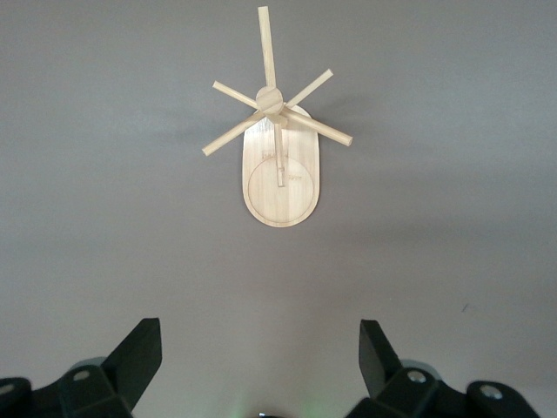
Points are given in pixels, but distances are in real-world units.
Prompt: How far is it from pixel 82,380 over to pixel 204,273? No need to be exact. Answer in a sentence.
Response: They're about 567 millimeters apart.

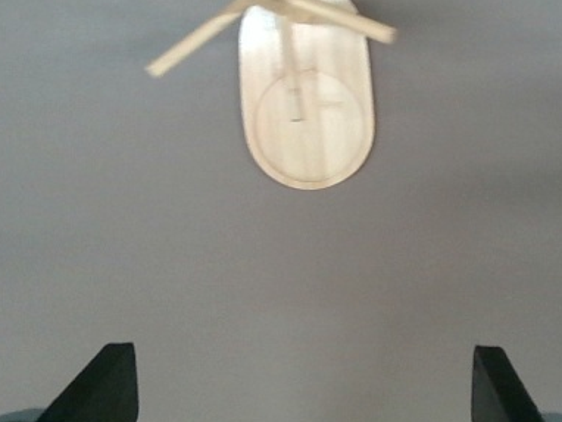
Prompt: How far is it from pixel 428,224 over to pixel 269,133? No need to be exact. Answer in a sentence.
Response: They're about 202 millimeters apart.

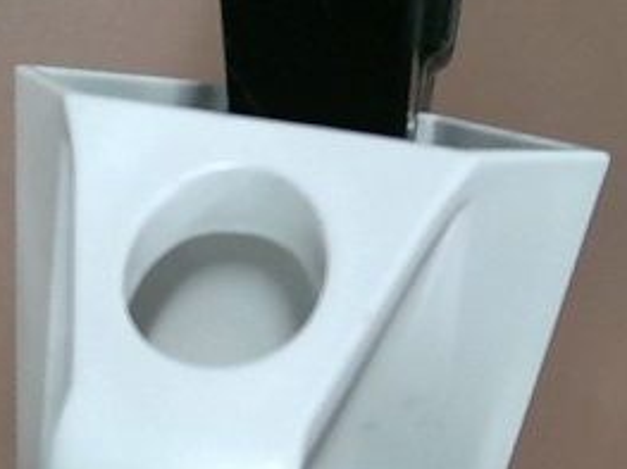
Prompt: How far is it from pixel 134,253 over to pixel 356,203? No need to be exact. Answer in a sentence.
Response: They're about 26 millimeters apart.

